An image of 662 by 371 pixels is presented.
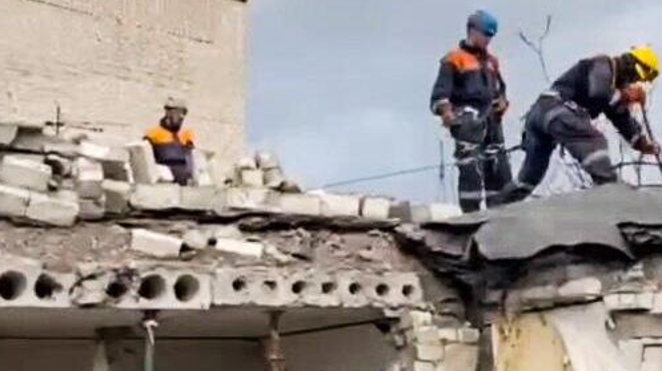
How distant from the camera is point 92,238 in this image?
7.10 meters

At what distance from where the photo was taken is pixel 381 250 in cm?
801

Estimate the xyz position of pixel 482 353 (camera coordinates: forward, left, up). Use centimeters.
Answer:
(814, -87, -96)

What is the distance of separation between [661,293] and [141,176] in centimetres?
271

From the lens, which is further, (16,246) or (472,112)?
(472,112)

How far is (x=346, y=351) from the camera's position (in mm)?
9138

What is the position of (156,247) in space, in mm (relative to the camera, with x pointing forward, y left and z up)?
(7168, 864, -311)

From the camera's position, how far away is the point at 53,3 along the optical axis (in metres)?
22.1

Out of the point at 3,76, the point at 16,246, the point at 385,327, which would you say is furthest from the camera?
the point at 3,76

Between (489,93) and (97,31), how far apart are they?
14125 millimetres

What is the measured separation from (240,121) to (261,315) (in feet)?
55.0

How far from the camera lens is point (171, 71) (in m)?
23.6

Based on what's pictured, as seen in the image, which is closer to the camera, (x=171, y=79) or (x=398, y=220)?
(x=398, y=220)

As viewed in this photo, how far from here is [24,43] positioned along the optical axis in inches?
856

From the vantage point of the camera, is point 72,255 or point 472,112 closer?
point 72,255

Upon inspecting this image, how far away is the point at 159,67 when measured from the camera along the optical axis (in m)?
23.4

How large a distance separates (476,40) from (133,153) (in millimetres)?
2948

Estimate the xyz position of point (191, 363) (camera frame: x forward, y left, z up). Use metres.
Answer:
(9.44, 0.91, -1.17)

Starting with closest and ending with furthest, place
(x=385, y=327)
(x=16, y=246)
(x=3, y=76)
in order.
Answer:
(x=16, y=246) < (x=385, y=327) < (x=3, y=76)

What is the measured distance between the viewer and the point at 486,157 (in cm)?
911

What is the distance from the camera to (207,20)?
24194 millimetres

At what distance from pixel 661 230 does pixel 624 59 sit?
2171 mm

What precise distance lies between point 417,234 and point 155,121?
16.0 m
